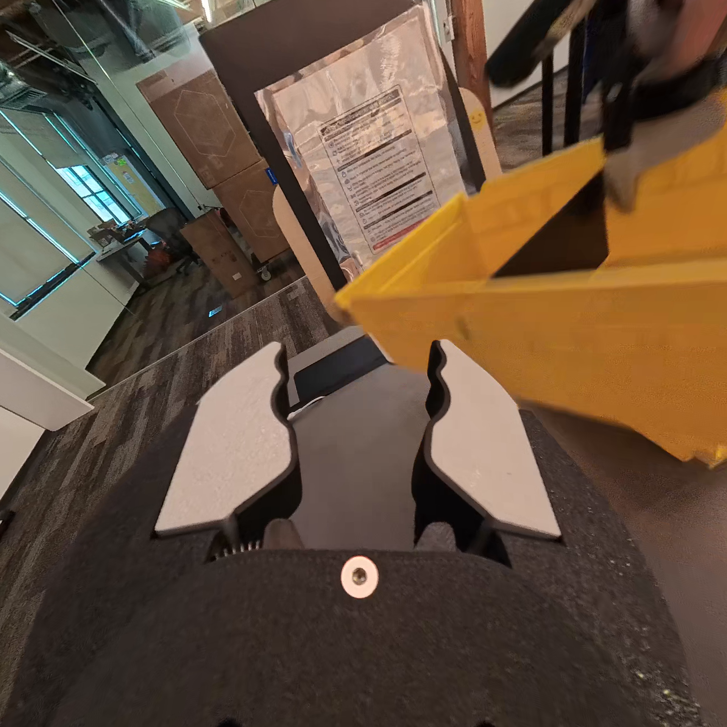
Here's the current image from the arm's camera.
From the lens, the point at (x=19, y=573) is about 1.64 m away.
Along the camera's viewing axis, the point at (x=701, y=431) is 0.14 m out.
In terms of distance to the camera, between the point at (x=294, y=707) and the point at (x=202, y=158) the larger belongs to the point at (x=202, y=158).
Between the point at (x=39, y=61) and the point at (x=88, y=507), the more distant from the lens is the point at (x=39, y=61).
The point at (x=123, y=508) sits 0.06 m from the camera.
